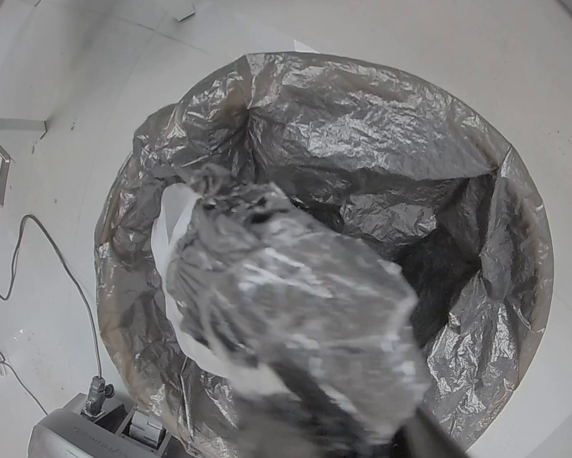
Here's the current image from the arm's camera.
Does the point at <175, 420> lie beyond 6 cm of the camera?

Yes.

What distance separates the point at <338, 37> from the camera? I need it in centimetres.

That's 29.3 cm.

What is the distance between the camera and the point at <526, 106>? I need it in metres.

About 0.256 m from the camera.

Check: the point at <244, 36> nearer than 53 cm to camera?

Yes.

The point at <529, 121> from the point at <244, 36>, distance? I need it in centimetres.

Somewhere around 42.3 cm.

